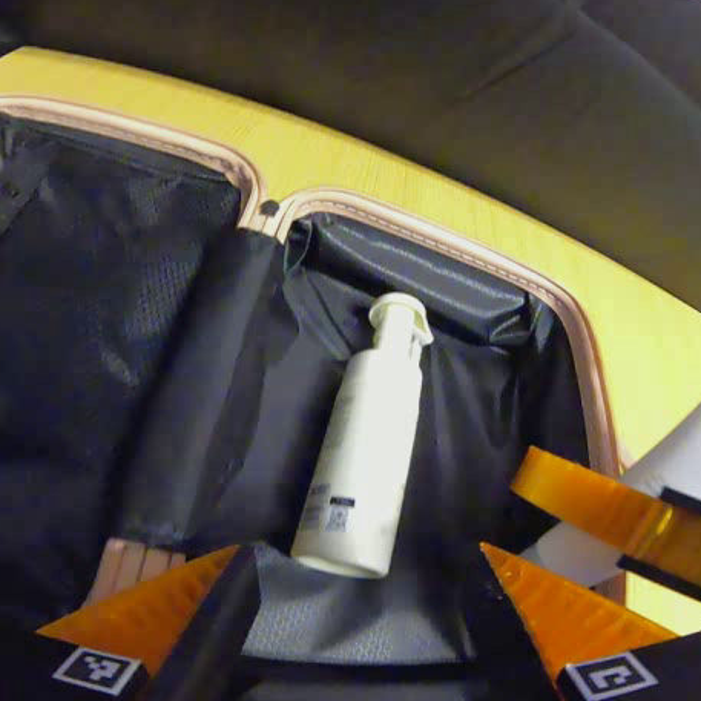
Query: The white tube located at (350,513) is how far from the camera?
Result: 20.6 centimetres
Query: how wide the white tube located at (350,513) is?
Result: 4.1 centimetres
